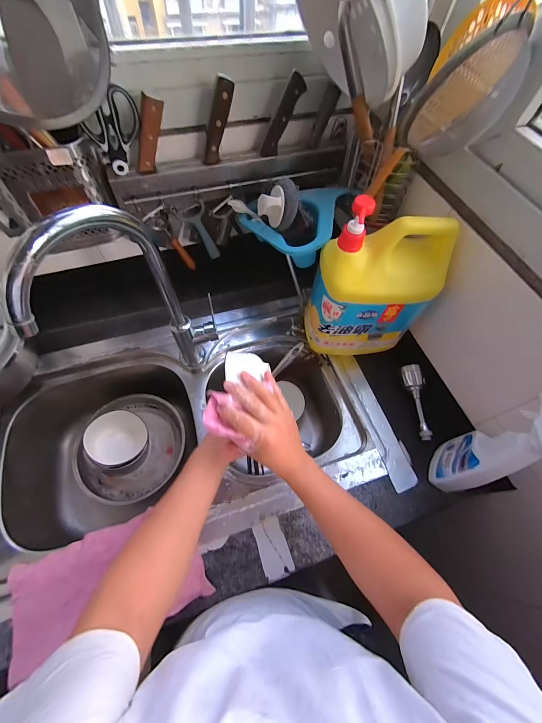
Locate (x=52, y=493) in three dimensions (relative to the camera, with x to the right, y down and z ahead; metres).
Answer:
(-0.466, 0.283, 0.624)

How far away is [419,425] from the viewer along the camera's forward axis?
1.936 ft

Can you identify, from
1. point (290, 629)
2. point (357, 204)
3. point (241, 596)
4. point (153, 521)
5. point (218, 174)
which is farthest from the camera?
point (218, 174)

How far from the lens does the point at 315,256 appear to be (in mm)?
546

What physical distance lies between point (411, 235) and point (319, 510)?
0.412 meters

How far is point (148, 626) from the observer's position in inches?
11.35

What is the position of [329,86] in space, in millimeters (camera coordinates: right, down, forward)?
(104, -488, 517)

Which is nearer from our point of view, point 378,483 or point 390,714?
point 390,714

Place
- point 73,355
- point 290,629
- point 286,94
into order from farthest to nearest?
point 73,355, point 286,94, point 290,629

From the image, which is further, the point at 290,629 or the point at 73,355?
the point at 73,355

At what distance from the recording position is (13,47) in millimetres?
384

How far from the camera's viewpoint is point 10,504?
0.526 metres

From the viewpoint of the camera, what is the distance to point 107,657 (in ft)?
0.789

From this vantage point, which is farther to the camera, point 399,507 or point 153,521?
point 399,507

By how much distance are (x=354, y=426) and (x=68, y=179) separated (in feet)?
2.176

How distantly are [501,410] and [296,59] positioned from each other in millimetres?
688

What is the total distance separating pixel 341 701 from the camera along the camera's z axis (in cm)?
21.0

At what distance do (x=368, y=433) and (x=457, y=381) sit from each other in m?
0.196

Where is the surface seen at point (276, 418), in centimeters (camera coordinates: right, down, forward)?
(0.8, 7.7, 38.9)

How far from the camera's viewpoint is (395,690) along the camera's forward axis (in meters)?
0.224

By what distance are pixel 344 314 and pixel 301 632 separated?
0.434 m

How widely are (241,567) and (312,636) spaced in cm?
20.5

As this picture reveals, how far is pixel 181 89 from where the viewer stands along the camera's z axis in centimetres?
48.2
